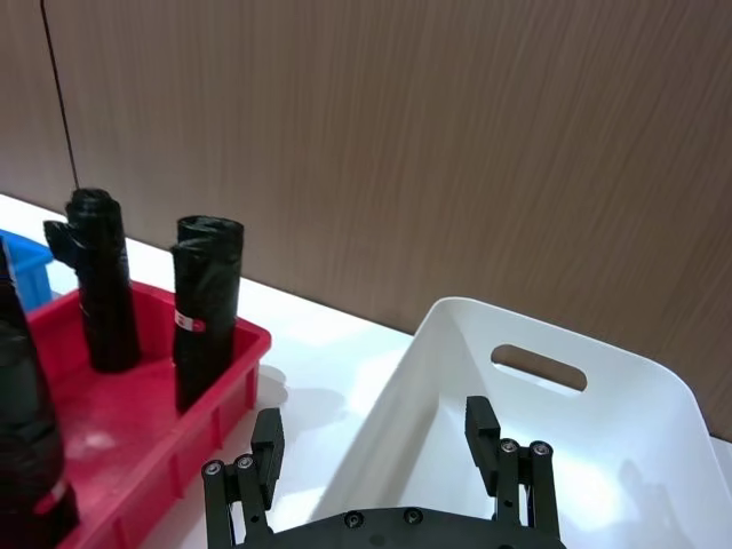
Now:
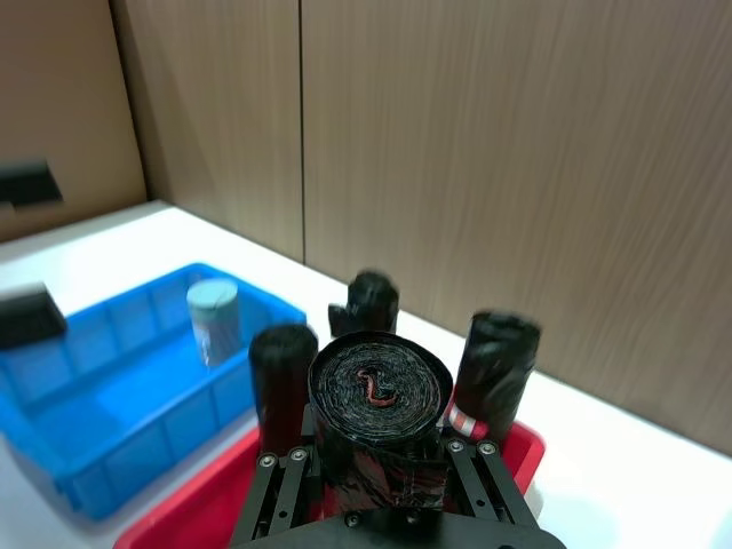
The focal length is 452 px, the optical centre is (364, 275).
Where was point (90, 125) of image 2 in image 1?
out of view
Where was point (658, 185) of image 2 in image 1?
[366, 115]
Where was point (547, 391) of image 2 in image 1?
[312, 313]
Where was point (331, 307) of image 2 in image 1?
[48, 225]
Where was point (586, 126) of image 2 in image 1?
[307, 63]
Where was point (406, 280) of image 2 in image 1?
hidden
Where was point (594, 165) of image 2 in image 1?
[318, 99]
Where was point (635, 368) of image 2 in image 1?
[377, 282]
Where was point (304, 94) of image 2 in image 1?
[51, 29]
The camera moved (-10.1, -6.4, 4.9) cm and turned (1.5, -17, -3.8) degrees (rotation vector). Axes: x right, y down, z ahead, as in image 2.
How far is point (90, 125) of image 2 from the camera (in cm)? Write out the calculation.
Same point in image 1: out of view, so can't triangulate
Depth by eye ~ 73.3 cm
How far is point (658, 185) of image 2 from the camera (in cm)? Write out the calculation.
Same point in image 1: (366, 115)
Lens distortion: small
Without the rotation = (366, 115) rotated by (-1.5, 17, 3.8) degrees = (515, 126)
Parallax in x = 515 - 658 = -143 px
Pixels from centre = 515 - 364 = 151 px
Depth = (focal length * move right - pixels from centre * move ahead) / parallax = (452 * (-10.1) - 151 * 4.9) / (-143) = (-4565.2 - 739.9) / (-143) = -5305.1 / (-143) = 37.1 cm
